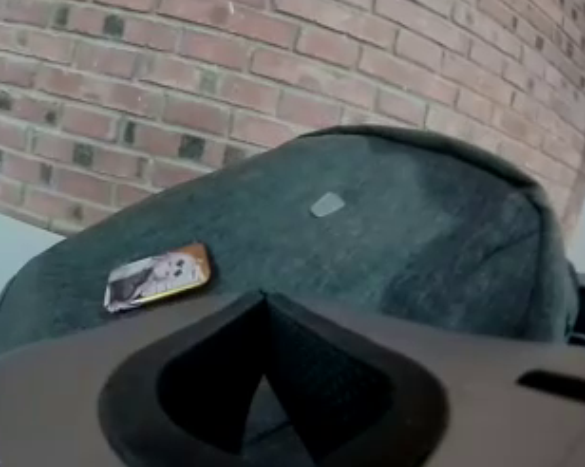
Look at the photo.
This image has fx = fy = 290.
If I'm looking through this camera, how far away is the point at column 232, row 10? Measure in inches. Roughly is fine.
Around 14 in.
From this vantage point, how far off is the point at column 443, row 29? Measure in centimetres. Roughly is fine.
Around 45 cm.
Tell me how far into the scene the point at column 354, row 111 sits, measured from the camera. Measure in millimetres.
Around 488 mm.
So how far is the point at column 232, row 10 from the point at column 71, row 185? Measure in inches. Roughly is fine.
Around 17 in.
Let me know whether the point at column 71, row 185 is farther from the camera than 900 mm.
No.
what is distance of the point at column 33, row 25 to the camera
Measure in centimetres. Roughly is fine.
Around 29 cm.
